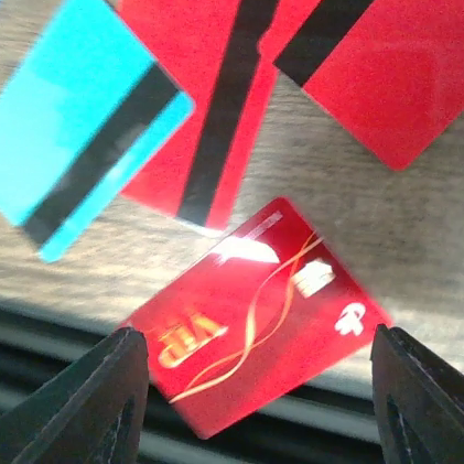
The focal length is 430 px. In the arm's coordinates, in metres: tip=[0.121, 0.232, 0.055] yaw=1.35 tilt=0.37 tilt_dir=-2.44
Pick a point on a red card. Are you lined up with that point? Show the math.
Red card: at (268, 310)
Going straight down, the gripper lands at: (299, 279)
Offset right in the image ≈ -0.010 m
Offset up in the image ≈ -0.011 m
Image right, in the arm's axes = (cos(yaw), sin(yaw)) = (cos(1.35), sin(1.35)) = (0.219, 0.976)
Image up, in the arm's axes = (-sin(yaw), cos(yaw)) = (-0.976, 0.219)
Move = offset right × image right + offset up × image up = -0.010 × (0.219, 0.976) + (-0.011) × (-0.976, 0.219) = (0.009, -0.012) m
New position = tip + move = (0.121, 0.232) + (0.009, -0.012) = (0.130, 0.220) m
Distance to move = √(0.009² + (-0.012)²) = 0.015 m
Lined up (within 0.02 m)? 0.015 < 0.02, so yes
